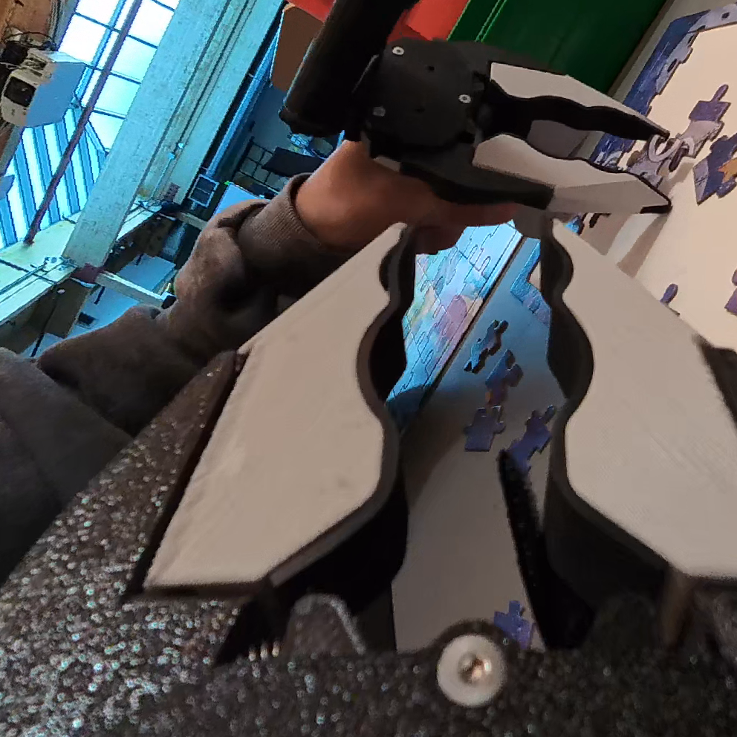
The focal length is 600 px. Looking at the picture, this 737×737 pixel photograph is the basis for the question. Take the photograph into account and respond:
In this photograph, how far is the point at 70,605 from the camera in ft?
0.23

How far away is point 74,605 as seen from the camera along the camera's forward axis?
0.232 feet

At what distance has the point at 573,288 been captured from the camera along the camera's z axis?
101 mm

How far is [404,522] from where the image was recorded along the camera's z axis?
0.08 metres

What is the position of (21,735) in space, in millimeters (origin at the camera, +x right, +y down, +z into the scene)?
(-28, 30, 62)

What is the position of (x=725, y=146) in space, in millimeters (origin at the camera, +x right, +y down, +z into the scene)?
(172, -106, 247)

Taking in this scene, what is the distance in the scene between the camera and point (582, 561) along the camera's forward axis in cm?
7.2

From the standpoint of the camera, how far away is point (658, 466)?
0.234 feet

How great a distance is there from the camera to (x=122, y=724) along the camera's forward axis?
58 mm

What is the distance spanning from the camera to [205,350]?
399 millimetres

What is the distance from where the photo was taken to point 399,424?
517mm
